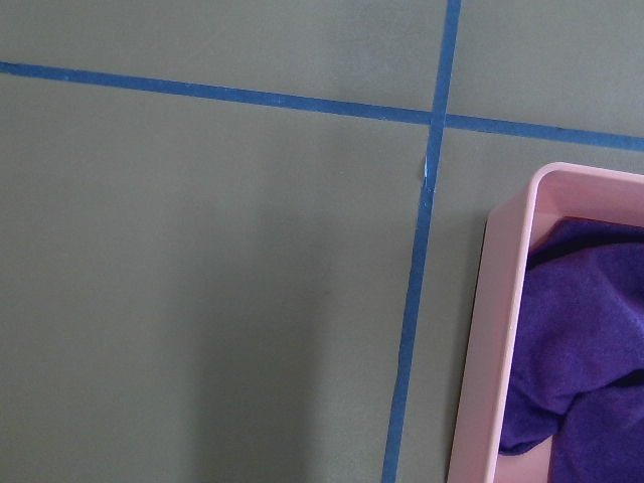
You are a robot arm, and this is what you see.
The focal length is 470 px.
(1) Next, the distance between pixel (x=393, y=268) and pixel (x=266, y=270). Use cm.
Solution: 9.5cm
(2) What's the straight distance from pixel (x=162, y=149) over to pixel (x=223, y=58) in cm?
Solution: 8.3cm
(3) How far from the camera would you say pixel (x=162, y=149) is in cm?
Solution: 35.5cm
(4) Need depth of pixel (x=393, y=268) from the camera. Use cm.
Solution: 34.1cm
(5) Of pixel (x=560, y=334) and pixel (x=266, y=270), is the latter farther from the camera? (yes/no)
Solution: Yes
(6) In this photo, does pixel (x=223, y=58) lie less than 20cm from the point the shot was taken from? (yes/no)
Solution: No
